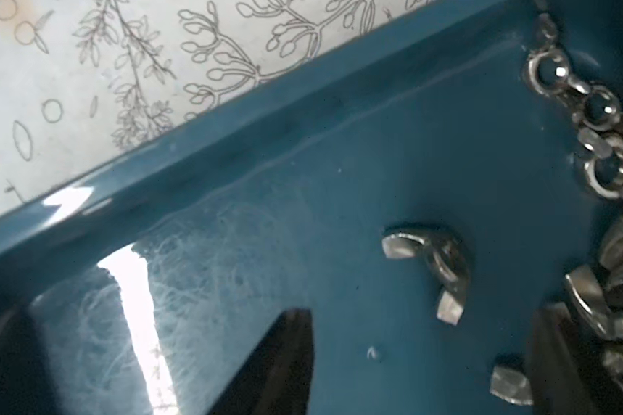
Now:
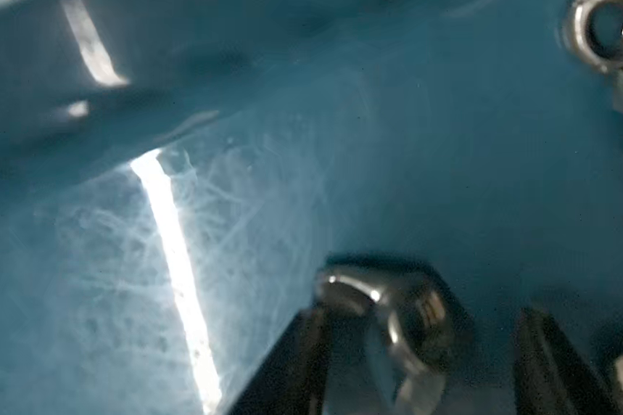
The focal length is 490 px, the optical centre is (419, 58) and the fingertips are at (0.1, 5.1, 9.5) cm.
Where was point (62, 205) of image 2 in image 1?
[221, 202]
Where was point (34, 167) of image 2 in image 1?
[212, 178]
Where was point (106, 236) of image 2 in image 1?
[249, 220]
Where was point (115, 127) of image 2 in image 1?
[262, 149]
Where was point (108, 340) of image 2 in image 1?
[249, 290]
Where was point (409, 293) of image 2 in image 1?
[439, 243]
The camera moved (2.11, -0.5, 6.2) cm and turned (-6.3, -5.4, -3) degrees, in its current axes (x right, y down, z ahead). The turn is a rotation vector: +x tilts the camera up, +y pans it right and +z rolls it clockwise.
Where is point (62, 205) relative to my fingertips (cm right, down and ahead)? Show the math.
In image 1: (221, 202)
Lens distortion: small
Corrected for the turn = (221, 202) rotated by (6.3, 5.4, 3) degrees = (272, 133)
Disparity in x = 272 - 62 = 210 px
Pixels from centre = 272 - 419 = -147 px
Depth = (focal length * move right - pixels from centre * move ahead) / disparity = (490 * 2.11 - (-147) * 6.2) / 210 = (1033.9 - (-911.4)) / 210 = 1945.3 / 210 = 9.3 cm
Right of the camera ~ -6.8 cm
Down from the camera ~ 2.6 cm
From the fingertips = (right, down, depth) - fingertips = (-6.8, 2.6, 9.3) - (0.1, 5.1, 9.5) = (-6.9, -2.5, -0.2) cm
Between the fingers? no
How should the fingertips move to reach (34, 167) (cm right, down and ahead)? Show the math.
In image 1: (212, 178)
Lens distortion: small
Corrected for the turn = (212, 178) rotated by (6.3, 5.4, 3) degrees = (264, 110)
Disparity in x = 264 - 34 = 230 px
Pixels from centre = 264 - 419 = -155 px
Depth = (focal length * move right - pixels from centre * move ahead) / disparity = (490 * 2.11 - (-155) * 6.2) / 230 = (1033.9 - (-961)) / 230 = 1994.9 / 230 = 8.7 cm
Right of the camera = (x - centre x) * depth / focal length = (34 - 419) * 8.7 / 490 = -6.8 cm
Down from the camera = (y - centre y) * depth / focal length = (167 - 58) * 8.7 / 490 = 1.9 cm
From the fingertips = (right, down, depth) - fingertips = (-6.8, 1.9, 8.7) - (0.1, 5.1, 9.5) = (-6.9, -3.2, -0.8) cm
Between the fingers? no
